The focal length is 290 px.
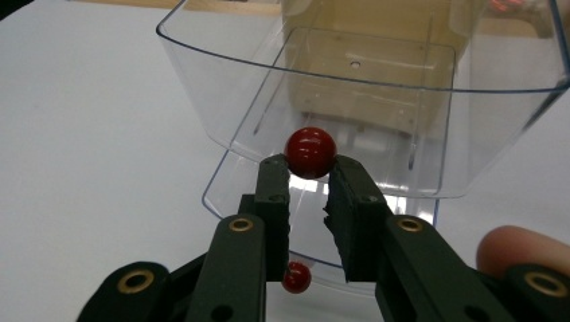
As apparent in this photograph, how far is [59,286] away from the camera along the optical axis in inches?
7.93

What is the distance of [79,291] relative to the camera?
0.650ft

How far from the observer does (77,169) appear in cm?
26.9

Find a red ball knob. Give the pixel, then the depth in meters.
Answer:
[309, 150], 0.104 meters

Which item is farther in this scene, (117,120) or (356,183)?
(117,120)

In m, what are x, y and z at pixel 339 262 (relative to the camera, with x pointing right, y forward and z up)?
(0.037, 0.197, -0.069)

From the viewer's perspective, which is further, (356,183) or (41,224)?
(41,224)

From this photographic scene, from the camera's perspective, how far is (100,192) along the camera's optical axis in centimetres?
25.0

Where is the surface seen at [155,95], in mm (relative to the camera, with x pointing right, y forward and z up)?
(-146, 329, 73)

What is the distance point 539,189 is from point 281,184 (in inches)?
9.33

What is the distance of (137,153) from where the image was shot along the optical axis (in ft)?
0.90

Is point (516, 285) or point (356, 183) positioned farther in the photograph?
point (356, 183)

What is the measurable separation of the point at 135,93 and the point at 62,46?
0.20 metres

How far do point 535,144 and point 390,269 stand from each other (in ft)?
0.86

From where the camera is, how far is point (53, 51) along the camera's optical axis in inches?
16.35

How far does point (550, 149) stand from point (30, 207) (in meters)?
0.44

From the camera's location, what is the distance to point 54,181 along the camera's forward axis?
262 millimetres

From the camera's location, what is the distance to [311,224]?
217 millimetres
